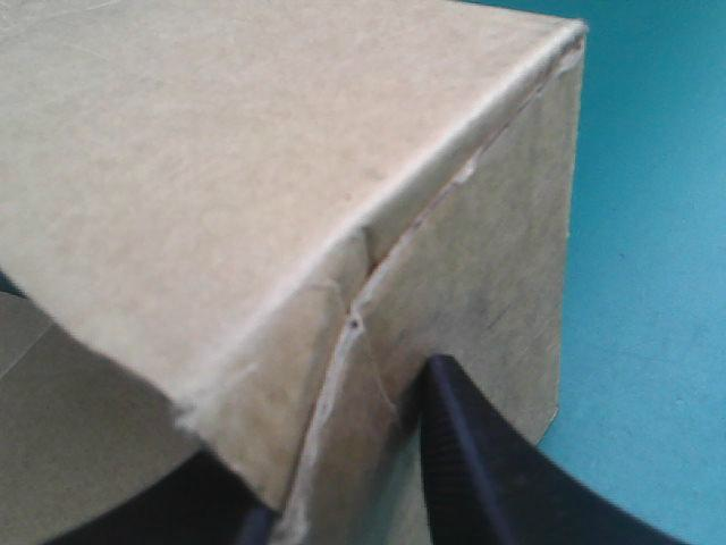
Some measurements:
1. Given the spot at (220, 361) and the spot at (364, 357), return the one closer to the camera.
The spot at (220, 361)
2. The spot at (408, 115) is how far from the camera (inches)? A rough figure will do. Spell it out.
Four inches
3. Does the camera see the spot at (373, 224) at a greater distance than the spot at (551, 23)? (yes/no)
No
